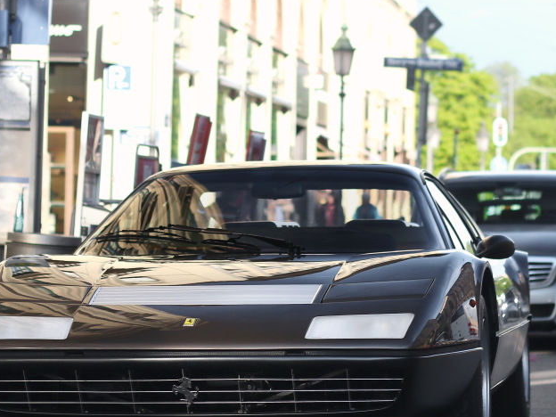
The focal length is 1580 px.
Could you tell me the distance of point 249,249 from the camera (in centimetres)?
682

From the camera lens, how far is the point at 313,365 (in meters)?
5.92

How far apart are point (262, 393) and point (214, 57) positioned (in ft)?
91.4

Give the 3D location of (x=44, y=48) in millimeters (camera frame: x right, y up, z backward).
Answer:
(-3148, 2155, -21363)

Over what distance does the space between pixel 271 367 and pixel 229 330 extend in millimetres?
210

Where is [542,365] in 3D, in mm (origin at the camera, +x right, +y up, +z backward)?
(2147, -1279, -12789)

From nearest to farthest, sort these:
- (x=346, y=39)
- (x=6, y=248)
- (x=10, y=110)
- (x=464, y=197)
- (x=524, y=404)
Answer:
(x=524, y=404) → (x=6, y=248) → (x=10, y=110) → (x=464, y=197) → (x=346, y=39)

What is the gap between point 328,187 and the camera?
24.4 feet

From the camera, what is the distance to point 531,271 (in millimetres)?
13705

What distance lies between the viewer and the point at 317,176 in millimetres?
7532

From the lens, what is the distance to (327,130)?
4604 cm

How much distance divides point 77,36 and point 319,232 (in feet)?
64.0

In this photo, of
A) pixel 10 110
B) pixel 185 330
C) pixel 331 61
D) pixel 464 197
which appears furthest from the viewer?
pixel 331 61

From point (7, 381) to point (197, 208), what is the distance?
1589 millimetres

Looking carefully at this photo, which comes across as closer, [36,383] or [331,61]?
[36,383]

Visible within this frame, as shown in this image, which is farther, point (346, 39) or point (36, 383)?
point (346, 39)

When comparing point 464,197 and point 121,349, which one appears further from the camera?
point 464,197

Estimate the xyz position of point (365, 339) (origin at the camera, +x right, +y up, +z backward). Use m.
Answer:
(0.33, -0.50, -5.96)

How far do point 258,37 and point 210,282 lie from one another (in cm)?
3215

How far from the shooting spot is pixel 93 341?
5.98 metres

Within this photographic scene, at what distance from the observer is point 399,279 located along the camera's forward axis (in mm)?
6242

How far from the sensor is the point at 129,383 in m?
5.98

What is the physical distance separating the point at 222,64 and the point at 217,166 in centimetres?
2701
